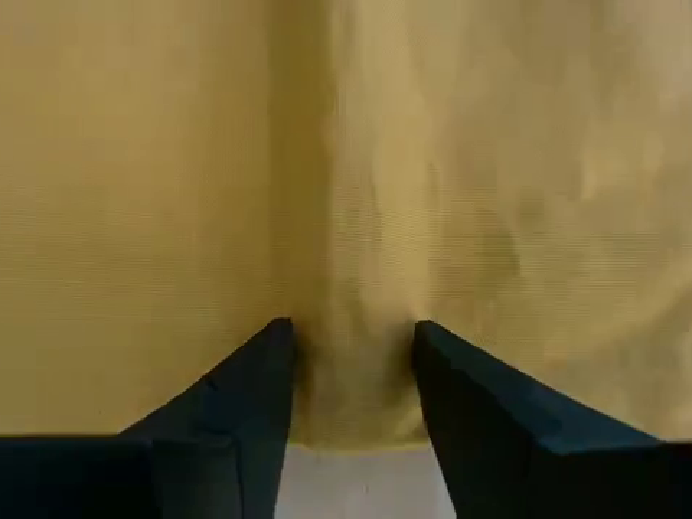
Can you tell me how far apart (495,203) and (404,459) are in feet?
0.230

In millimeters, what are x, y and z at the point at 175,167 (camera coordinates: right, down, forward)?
(-43, -23, 114)

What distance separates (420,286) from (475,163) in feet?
0.118

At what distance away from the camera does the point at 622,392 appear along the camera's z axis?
0.124m

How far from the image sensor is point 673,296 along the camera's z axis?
128 millimetres

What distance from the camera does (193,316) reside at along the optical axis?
0.113 metres

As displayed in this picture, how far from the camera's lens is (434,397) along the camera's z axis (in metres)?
0.093

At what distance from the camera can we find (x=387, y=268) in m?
0.116

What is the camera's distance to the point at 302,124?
116mm

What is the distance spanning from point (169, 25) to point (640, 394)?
0.494ft

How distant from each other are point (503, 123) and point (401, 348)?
0.214ft

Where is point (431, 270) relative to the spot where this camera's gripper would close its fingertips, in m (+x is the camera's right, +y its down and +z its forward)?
(0.019, -0.016, 0.012)

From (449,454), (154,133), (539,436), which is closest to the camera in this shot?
(539,436)

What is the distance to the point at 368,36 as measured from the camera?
0.382 feet

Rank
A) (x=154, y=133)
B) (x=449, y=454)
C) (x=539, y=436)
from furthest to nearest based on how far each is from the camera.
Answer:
1. (x=154, y=133)
2. (x=449, y=454)
3. (x=539, y=436)

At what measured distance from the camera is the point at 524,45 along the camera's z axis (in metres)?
0.128

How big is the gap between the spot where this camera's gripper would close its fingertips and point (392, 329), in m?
0.011

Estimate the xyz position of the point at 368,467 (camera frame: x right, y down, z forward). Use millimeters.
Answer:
(6, 53, 120)

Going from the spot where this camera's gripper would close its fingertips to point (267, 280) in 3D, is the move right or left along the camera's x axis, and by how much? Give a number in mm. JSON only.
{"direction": "left", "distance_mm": 22}

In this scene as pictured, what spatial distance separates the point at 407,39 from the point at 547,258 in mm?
67

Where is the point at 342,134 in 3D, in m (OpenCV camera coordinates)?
(-0.001, -0.030, 0.114)

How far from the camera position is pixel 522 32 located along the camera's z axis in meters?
0.128

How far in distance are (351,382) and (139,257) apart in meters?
0.060

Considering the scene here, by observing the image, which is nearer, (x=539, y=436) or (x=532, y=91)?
(x=539, y=436)

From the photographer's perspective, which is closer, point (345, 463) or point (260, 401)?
point (260, 401)

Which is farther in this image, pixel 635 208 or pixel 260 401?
pixel 635 208

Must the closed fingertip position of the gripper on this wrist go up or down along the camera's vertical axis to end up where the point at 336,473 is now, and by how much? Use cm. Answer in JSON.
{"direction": "down", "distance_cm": 3.5}
